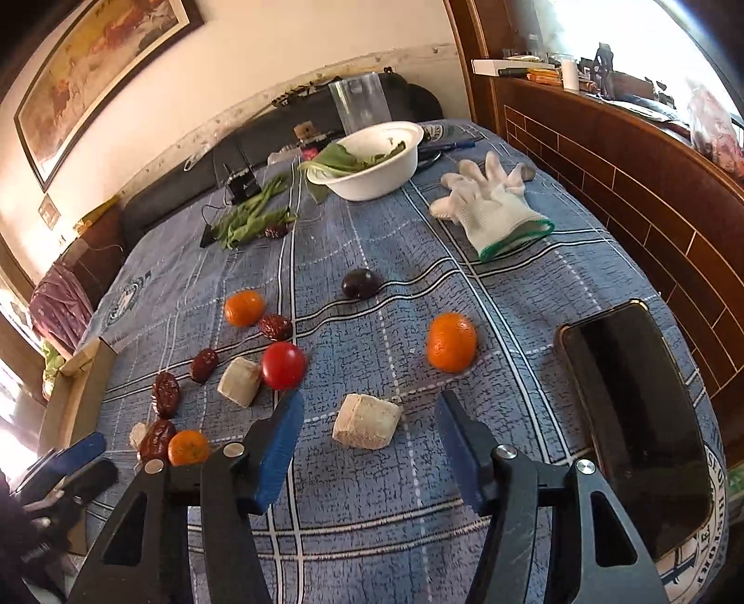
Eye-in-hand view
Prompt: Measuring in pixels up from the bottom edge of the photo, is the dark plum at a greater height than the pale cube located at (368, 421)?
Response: Yes

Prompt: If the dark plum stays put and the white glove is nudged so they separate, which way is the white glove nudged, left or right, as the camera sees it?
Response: Right

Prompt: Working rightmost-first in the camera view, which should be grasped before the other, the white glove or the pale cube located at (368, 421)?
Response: The white glove

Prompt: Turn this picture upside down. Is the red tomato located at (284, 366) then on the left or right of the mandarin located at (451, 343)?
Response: Right

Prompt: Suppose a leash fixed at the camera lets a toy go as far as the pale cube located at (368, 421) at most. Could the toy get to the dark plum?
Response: No

